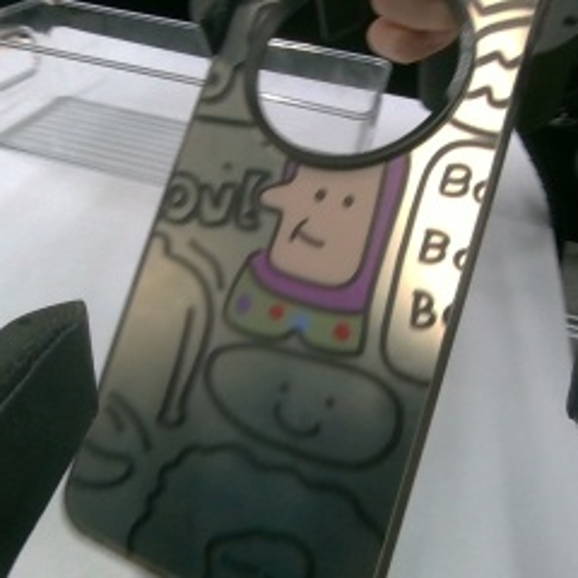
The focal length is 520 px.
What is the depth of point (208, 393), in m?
0.122
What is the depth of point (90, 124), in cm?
38.8
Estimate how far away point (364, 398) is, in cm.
11.0
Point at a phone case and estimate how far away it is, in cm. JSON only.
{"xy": [246, 463], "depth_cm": 11.6}
